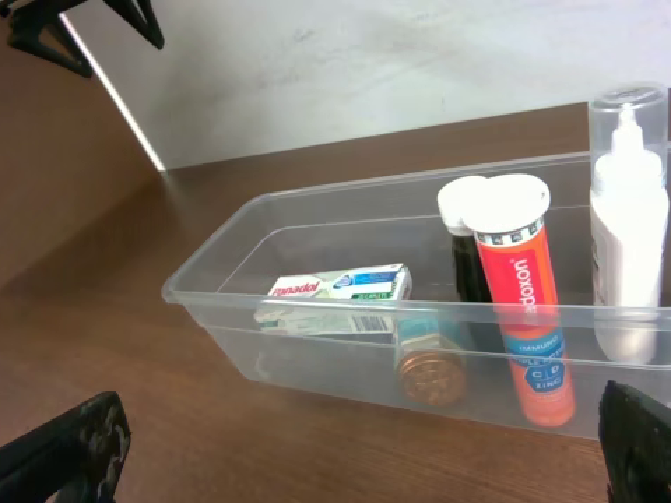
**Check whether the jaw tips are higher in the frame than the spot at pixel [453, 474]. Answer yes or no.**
Yes

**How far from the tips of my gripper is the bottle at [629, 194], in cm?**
17.8

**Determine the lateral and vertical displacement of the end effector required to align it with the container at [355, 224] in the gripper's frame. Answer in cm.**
right 0.7, then down 6.3

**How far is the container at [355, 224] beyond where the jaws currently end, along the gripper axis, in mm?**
274

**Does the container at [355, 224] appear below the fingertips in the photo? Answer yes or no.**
No

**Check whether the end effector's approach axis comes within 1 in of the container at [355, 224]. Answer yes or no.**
No

